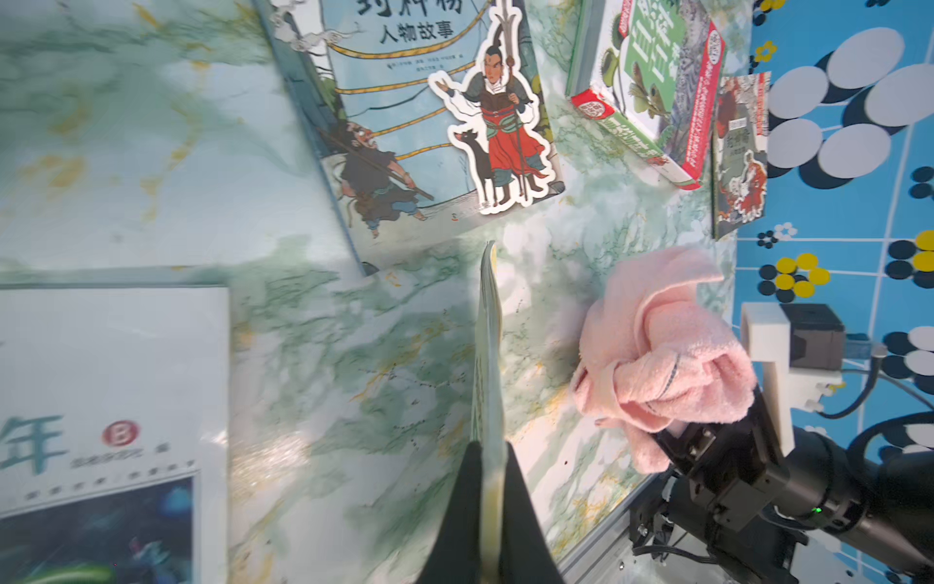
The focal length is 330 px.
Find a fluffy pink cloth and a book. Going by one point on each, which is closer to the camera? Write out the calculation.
Fluffy pink cloth: at (666, 368), depth ≈ 21.5 cm
Book: at (650, 47), depth ≈ 32.3 cm
Compare the depths: 21.5 < 32.3
Closer to the camera: fluffy pink cloth
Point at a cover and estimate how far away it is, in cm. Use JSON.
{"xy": [413, 78], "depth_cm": 21.1}
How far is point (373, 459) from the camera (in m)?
0.217
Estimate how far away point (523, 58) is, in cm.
25.8
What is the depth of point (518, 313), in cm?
28.9
